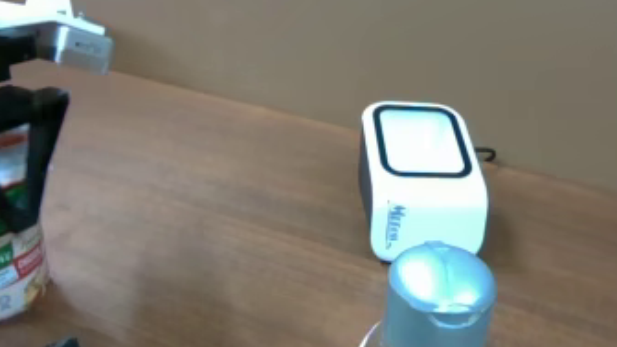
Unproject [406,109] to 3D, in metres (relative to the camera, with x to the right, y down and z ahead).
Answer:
(0.084, -0.055, 0.500)

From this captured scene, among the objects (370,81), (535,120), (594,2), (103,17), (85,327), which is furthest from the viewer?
(103,17)

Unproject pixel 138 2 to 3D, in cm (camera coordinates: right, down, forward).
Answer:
(-20.8, -21.3, 75.9)

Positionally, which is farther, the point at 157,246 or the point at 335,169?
the point at 335,169

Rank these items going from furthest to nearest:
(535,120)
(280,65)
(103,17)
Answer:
(103,17)
(280,65)
(535,120)

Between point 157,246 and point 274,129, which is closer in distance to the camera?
point 157,246

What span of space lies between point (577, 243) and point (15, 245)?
0.42m

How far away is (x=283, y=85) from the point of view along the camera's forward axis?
70.9cm

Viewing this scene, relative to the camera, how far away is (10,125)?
0.31 meters

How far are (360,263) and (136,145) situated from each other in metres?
0.28

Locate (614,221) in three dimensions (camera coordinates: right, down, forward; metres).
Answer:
(0.282, 0.044, 0.522)

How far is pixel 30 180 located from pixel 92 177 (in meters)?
0.22

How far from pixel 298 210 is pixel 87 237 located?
0.543 feet

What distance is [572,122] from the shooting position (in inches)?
22.47

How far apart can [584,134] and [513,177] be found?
0.08 metres

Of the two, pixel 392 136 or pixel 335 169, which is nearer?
pixel 392 136

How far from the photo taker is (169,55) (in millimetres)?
770

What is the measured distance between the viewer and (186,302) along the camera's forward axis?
0.40 m

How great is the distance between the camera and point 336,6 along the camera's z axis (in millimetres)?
638

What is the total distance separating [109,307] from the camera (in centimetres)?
39.8

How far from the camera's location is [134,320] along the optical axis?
1.274 feet

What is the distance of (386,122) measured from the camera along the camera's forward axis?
486mm

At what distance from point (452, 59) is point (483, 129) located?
0.268ft
